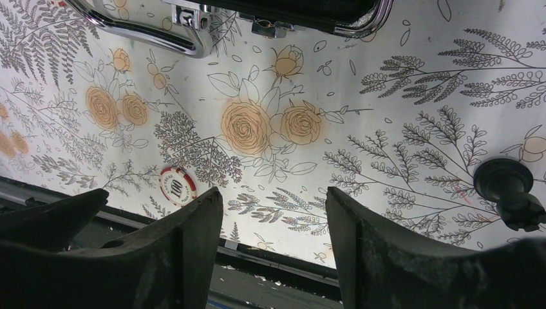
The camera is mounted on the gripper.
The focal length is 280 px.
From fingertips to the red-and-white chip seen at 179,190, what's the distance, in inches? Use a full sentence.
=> Measured from the fingertips, the red-and-white chip seen at 179,190 is 5.3 inches away.
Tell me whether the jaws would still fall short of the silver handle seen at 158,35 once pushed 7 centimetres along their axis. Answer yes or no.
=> Yes
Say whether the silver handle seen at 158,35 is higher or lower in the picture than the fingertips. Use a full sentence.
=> In the picture, the silver handle seen at 158,35 appears higher than the fingertips.
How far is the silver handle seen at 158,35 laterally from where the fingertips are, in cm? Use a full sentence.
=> The side-to-side move that centers the gripper on the silver handle seen at 158,35 is 7.8 centimetres to the left.
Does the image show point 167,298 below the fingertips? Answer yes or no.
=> Yes.
